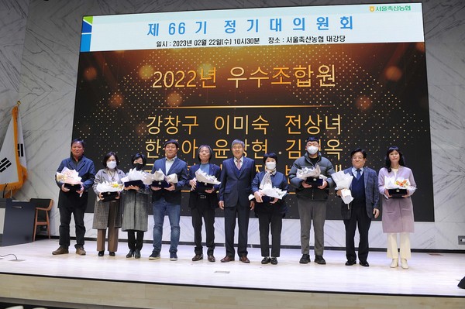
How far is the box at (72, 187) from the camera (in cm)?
524.1
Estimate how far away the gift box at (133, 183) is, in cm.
512.1
